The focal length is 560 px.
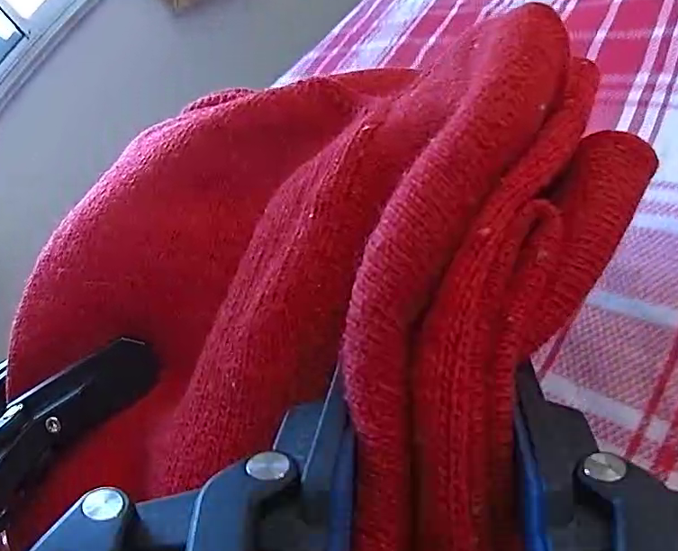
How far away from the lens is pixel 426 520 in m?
0.089

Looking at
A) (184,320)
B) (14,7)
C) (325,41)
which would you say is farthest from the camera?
(14,7)

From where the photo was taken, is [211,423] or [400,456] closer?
[400,456]

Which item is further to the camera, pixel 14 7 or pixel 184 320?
pixel 14 7

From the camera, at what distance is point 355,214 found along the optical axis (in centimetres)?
12.8

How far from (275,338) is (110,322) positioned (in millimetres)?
92

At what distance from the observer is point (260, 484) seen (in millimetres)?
82

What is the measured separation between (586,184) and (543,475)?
0.067m

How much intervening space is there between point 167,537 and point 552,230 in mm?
92

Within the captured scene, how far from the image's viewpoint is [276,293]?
0.130 metres

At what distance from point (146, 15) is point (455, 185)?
4.597 feet

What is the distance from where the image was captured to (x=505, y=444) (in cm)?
9.2

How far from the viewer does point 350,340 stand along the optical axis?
101mm

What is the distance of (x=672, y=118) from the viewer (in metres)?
0.211

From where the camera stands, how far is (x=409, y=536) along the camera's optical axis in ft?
0.294

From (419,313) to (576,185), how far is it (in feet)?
0.158

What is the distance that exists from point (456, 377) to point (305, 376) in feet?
0.143

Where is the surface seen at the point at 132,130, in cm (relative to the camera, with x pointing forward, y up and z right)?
(131.6, 35.4, -53.9)

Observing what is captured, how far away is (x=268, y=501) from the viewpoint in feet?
0.261

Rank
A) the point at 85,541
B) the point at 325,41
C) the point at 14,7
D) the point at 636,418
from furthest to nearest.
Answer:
1. the point at 14,7
2. the point at 325,41
3. the point at 636,418
4. the point at 85,541

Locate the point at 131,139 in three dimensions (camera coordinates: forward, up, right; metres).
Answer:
(1.320, 0.332, -0.543)

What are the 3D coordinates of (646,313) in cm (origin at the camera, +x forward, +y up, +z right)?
(17.5, -1.6, 10.8)
